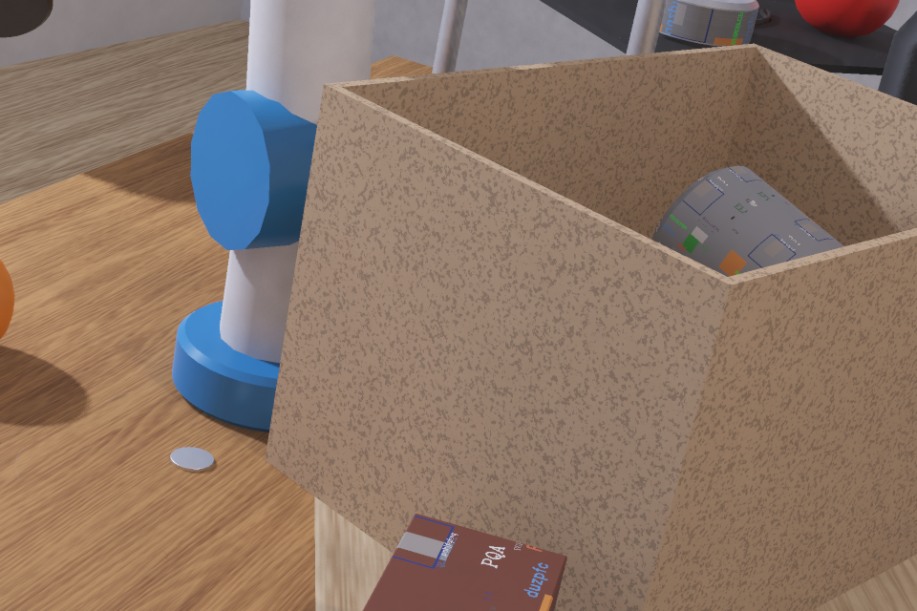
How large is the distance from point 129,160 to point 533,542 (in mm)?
649

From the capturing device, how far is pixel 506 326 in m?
0.78

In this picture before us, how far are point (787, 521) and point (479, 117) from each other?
28.1cm

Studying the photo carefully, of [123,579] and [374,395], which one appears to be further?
[374,395]

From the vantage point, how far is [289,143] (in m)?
0.90

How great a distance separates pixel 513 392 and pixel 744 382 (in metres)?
0.11

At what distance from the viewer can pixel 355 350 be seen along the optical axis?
2.821ft

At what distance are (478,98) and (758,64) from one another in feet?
0.86

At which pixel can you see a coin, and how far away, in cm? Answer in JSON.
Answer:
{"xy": [192, 459], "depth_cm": 91.2}

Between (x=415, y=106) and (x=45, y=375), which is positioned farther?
(x=45, y=375)

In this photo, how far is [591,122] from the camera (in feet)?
3.30

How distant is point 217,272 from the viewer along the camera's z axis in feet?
3.79

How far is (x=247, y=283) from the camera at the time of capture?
951mm

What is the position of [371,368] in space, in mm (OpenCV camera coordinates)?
(-45, 33, 854)

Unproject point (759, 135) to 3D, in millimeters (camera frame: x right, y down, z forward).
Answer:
(201, -114, 1110)

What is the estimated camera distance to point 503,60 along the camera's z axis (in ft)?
15.09

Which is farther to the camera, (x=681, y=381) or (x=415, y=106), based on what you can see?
(x=415, y=106)

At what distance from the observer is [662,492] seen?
73.2cm
